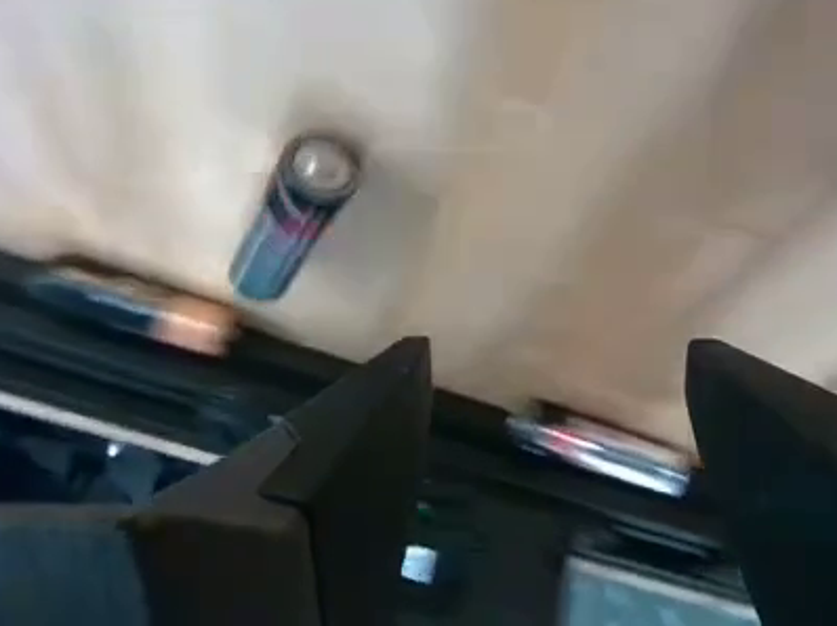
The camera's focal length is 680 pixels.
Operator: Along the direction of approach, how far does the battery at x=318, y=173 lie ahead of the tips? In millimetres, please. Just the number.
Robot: 29
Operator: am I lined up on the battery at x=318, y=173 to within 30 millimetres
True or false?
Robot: False.
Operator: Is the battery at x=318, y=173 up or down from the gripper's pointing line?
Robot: up
